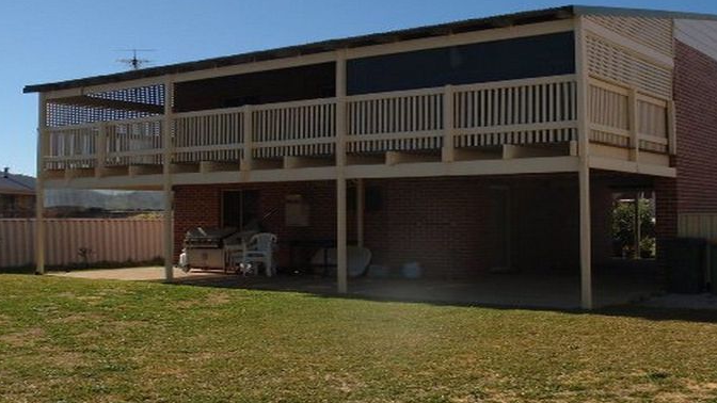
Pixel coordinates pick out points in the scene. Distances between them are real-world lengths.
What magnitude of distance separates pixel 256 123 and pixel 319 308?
17.3ft

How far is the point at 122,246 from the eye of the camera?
23915mm

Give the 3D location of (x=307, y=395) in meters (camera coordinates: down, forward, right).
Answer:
(1.44, 6.45, -0.38)

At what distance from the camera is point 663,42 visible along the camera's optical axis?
15.0m

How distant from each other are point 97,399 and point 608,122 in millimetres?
9021

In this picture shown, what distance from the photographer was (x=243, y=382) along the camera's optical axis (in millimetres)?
6963

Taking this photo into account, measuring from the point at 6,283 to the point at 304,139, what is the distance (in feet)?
20.0

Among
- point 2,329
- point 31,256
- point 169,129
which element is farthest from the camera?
point 31,256

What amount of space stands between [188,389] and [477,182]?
1112 cm

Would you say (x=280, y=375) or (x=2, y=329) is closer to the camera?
(x=280, y=375)

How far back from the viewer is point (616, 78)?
1332 cm

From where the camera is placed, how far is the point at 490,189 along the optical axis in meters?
17.6

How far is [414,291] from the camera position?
1439 cm

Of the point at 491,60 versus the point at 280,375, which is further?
the point at 491,60

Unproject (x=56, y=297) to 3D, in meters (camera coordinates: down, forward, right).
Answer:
(1.49, 13.51, -4.65)

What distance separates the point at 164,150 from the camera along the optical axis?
1715cm

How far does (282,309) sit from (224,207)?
903 cm

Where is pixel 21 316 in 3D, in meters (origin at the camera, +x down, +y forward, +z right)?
(1.48, 11.35, -4.34)

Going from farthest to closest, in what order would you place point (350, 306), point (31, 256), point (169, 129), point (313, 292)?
point (31, 256)
point (169, 129)
point (313, 292)
point (350, 306)

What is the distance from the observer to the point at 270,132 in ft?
52.2

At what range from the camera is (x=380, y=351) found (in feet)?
27.5

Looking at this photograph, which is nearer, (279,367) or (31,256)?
(279,367)

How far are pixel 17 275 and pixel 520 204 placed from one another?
10759 millimetres
